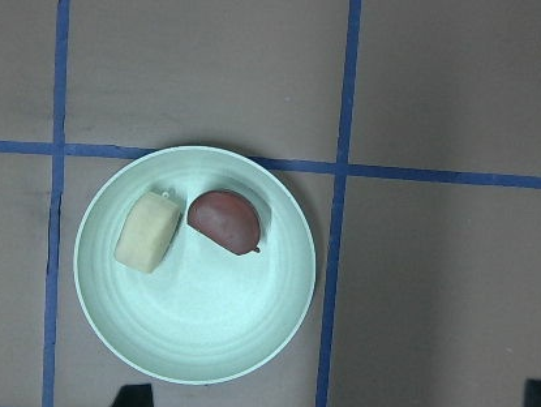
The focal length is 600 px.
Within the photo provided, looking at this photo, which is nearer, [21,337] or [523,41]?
[523,41]

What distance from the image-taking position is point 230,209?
1.578 ft

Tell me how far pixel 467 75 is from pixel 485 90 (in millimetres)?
20

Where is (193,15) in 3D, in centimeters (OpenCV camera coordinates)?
(-6.4, -15.8, 50.1)

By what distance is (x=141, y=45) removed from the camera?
1.661ft

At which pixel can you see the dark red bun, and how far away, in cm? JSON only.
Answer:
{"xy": [226, 223], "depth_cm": 48.1}

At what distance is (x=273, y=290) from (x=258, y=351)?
0.174 ft

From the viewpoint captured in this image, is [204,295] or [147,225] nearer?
[147,225]

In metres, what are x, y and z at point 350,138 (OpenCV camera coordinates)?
(0.068, -0.055, 0.510)

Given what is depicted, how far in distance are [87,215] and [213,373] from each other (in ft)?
0.559

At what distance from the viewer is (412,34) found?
49.6 centimetres

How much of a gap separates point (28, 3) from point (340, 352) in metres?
0.401

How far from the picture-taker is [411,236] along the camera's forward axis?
20.45 inches

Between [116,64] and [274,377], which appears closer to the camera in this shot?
[116,64]

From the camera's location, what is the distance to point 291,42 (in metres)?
0.501

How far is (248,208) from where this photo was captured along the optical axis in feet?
1.594

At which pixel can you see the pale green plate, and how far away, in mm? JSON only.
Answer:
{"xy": [194, 348], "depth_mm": 534}

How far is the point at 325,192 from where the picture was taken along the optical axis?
0.517m

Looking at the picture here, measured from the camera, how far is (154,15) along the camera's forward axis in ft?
1.648

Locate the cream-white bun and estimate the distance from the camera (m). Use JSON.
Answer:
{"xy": [147, 231], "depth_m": 0.485}
